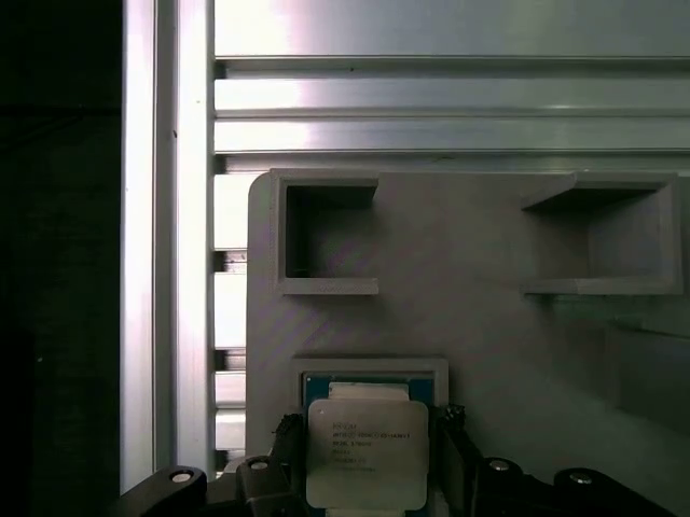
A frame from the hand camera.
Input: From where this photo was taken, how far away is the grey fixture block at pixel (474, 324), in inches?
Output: 6.6 inches
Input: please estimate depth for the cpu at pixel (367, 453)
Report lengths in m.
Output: 0.147 metres
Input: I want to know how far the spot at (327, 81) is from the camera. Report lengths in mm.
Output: 178 millimetres
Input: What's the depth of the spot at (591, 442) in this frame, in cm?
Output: 16.6 centimetres
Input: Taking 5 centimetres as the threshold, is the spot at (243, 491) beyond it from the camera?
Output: yes
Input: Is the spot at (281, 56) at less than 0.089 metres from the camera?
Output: no
